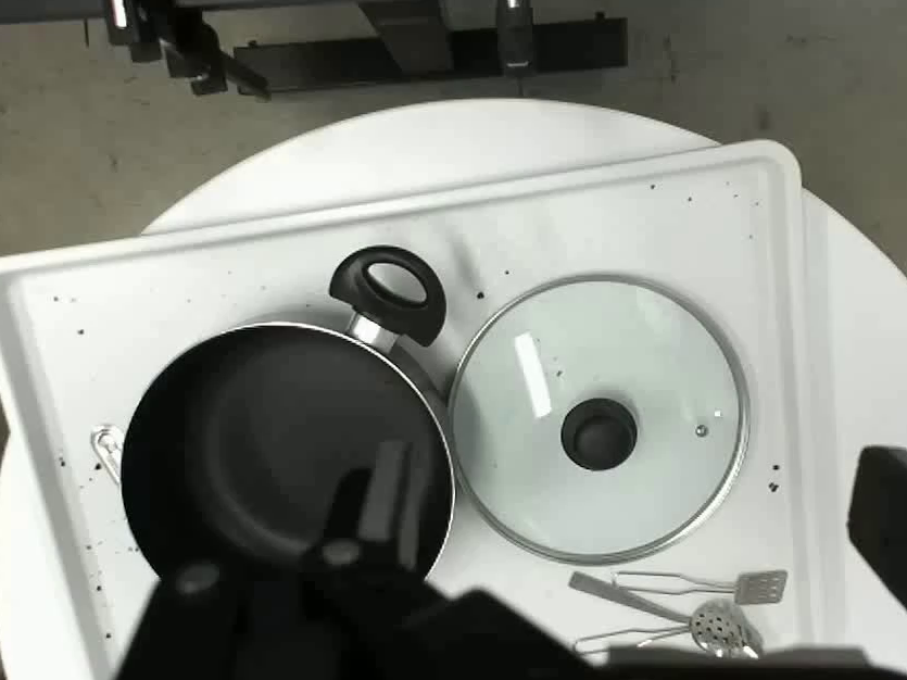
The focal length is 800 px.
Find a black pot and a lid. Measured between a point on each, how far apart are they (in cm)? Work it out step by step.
Black pot: pixel (262, 425), depth ≈ 68.3 cm
Lid: pixel (600, 432), depth ≈ 63.0 cm
Offset across the image ≈ 28.2 cm
Depth offset = 68.3 - 63.0 = 5.3 cm
Distance = √(offset across the image² + depth offset²) = √(28.2² + 5.3²) = 28.7 cm
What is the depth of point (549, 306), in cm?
64.5
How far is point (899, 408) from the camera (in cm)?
63.8
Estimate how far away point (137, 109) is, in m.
1.36
